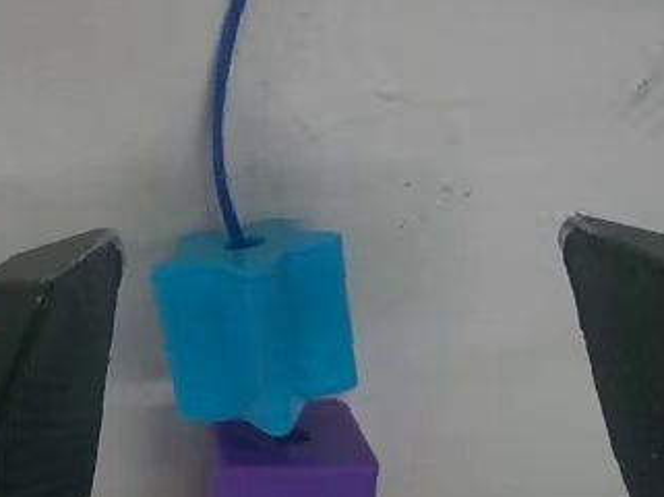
To fit around the cyan block at pixel (259, 332), the fingers should spread 3.1 cm.
The camera is separated from the cyan block at pixel (259, 332) by 13.1 cm.
